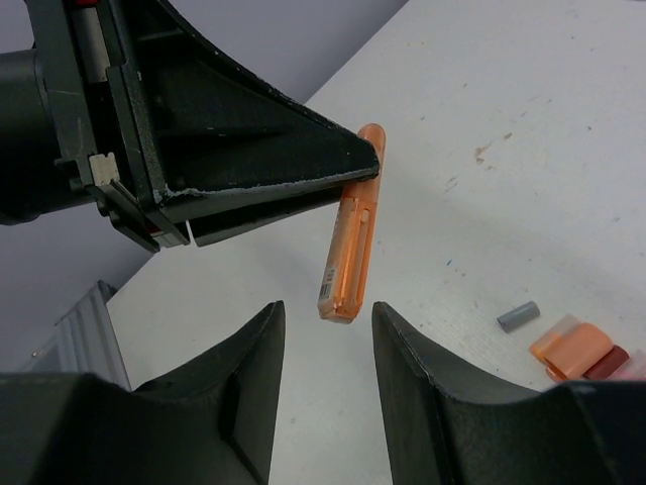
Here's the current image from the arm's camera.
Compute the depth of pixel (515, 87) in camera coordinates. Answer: Around 43.0 centimetres
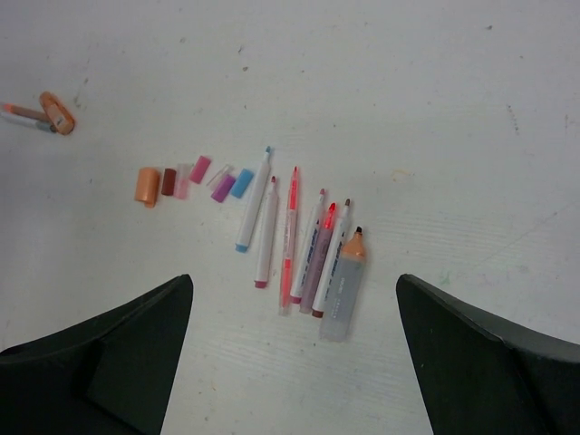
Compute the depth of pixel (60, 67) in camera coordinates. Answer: Around 51.9 centimetres
